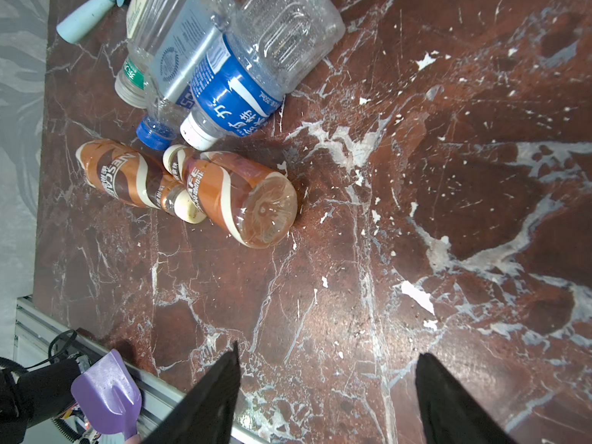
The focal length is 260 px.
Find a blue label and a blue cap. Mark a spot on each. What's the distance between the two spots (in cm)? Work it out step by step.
Blue label: pixel (233, 99), depth ≈ 20.0 cm
Blue cap: pixel (154, 133), depth ≈ 27.1 cm
Gap across the image ≈ 10.8 cm
Depth gap = 27.1 − 20.0 = 7.1 cm
Distance = √(gap across the image² + depth gap²) = √(10.8² + 7.1²) = 12.9 cm
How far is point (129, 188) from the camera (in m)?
0.268
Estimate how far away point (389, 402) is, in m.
0.191
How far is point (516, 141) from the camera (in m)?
0.160
